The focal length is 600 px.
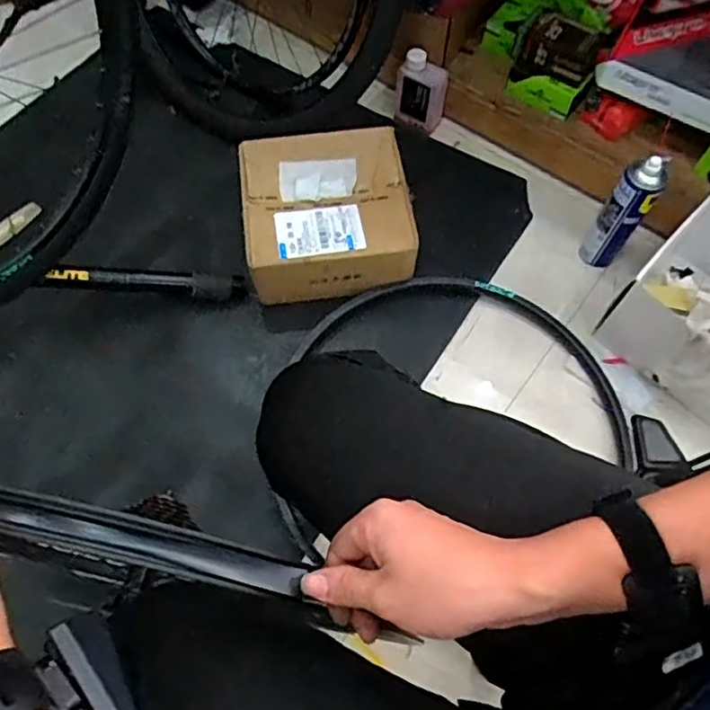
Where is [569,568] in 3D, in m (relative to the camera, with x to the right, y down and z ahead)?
(0.107, 0.107, 0.302)

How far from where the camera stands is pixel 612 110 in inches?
42.33

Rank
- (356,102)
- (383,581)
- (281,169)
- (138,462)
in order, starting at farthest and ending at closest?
1. (356,102)
2. (281,169)
3. (138,462)
4. (383,581)

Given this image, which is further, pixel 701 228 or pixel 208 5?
pixel 208 5

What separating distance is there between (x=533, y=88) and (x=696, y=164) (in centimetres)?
32.3

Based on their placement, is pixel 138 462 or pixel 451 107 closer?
pixel 138 462

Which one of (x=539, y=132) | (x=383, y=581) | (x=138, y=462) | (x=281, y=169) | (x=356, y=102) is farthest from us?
(x=356, y=102)

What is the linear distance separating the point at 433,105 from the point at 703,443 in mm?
780

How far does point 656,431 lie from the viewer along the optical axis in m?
0.982

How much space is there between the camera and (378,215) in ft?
3.301

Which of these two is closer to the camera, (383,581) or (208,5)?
(383,581)

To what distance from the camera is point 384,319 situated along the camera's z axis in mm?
1071

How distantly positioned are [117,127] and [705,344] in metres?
0.964

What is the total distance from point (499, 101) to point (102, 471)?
96.9 cm

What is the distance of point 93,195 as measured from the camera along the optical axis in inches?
38.18

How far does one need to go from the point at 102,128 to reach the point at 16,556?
784mm

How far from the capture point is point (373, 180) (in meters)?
1.037

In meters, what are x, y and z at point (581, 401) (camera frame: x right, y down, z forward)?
(0.381, 0.078, 1.012)

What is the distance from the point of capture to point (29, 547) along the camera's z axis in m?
0.355

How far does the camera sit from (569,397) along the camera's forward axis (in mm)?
1016

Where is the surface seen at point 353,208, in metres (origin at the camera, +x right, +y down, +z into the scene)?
(-0.002, -0.246, 1.010)

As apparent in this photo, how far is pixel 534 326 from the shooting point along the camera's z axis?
3.443 feet

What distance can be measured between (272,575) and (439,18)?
40.98 inches
